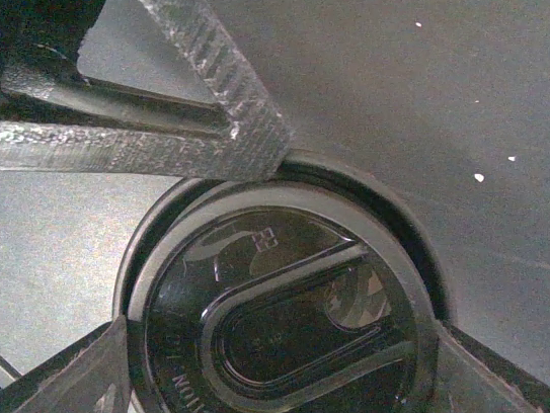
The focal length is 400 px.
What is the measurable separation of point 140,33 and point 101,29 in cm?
2.1

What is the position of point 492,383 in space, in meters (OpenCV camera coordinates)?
(0.037, 0.030, 0.067)

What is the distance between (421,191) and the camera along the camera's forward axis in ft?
0.63

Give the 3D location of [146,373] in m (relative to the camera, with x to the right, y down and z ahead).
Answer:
(-0.030, 0.039, 0.091)

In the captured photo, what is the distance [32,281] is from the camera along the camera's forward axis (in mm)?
202

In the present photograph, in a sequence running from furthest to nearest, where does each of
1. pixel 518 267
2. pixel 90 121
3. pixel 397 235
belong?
pixel 518 267 → pixel 397 235 → pixel 90 121

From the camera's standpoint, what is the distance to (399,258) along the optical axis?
0.09 meters

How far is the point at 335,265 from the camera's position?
0.09 metres

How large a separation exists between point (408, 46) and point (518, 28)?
0.169 feet

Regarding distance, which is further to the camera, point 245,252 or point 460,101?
point 460,101

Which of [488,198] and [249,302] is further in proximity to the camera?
[488,198]

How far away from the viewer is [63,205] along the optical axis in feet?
0.66

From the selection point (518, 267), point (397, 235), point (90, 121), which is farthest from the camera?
point (518, 267)

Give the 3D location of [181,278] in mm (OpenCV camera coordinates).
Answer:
(-22, 17, 92)

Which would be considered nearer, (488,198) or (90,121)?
(90,121)

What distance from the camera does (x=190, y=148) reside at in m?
0.08

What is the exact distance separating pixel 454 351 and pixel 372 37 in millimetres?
160

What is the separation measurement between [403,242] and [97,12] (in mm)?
106

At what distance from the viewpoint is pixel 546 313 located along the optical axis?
0.614 feet

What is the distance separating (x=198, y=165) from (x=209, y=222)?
13 mm

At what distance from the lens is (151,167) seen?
83mm

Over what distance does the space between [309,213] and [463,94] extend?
143 millimetres

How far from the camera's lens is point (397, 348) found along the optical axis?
0.288ft
